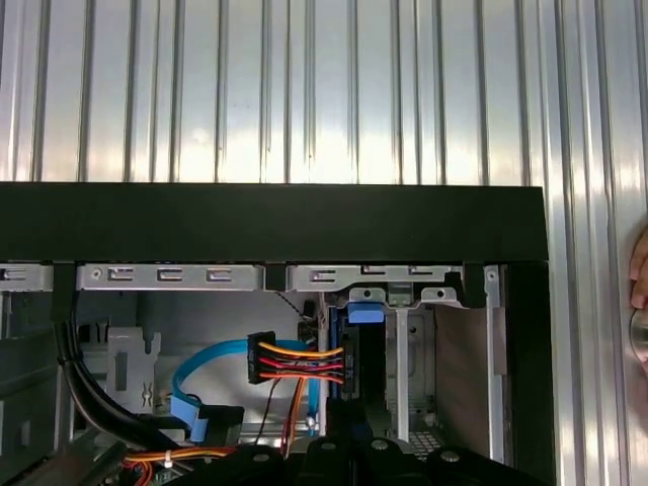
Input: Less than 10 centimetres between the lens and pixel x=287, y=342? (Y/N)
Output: N.
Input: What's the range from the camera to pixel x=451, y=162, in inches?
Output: 14.4 inches.
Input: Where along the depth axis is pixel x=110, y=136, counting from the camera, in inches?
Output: 14.0 inches.
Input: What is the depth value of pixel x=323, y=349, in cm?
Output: 20.0 centimetres.
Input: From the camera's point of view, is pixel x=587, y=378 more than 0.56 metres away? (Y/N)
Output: N.
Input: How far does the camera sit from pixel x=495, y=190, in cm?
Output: 18.3 centimetres.
